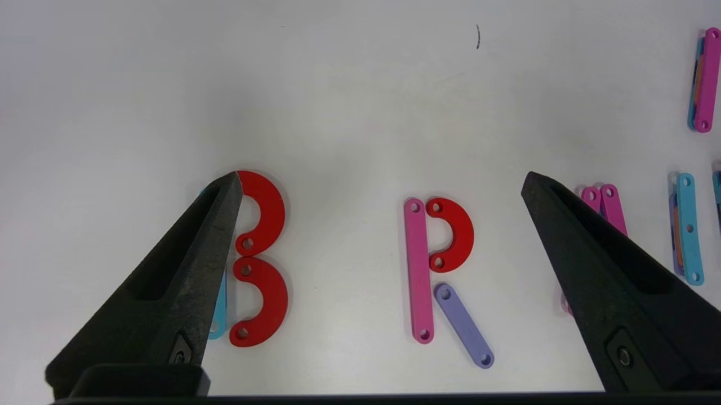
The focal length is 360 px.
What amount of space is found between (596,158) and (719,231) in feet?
0.557

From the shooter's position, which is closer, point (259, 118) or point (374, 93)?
point (259, 118)

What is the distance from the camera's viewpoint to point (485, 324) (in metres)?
0.341

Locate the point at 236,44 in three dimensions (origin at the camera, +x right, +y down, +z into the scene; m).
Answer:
(-0.109, -0.141, 0.328)

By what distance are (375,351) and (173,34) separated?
0.333 metres

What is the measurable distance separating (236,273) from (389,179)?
15.7cm

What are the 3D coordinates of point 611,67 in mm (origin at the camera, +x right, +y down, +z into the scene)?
(286, -149, 404)

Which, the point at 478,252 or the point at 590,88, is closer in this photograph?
the point at 478,252

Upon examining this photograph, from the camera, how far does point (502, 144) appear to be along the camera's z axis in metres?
0.365

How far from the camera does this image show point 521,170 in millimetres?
366

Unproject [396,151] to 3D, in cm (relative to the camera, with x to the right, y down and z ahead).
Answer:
(3.7, -4.6, 34.4)

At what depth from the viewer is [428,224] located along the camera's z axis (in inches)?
13.45

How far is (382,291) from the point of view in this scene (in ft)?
1.069

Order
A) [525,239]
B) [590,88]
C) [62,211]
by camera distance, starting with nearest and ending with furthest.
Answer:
[62,211] → [525,239] → [590,88]

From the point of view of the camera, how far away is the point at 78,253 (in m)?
0.285

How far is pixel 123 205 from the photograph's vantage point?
29.5 cm

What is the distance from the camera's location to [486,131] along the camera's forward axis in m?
0.364

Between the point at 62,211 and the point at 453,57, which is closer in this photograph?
the point at 62,211

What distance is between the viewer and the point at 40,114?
0.292 m

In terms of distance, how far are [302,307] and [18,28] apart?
12.98 inches

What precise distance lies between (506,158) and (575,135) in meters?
0.088

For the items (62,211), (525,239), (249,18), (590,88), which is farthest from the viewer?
(590,88)

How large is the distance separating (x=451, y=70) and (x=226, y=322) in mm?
314
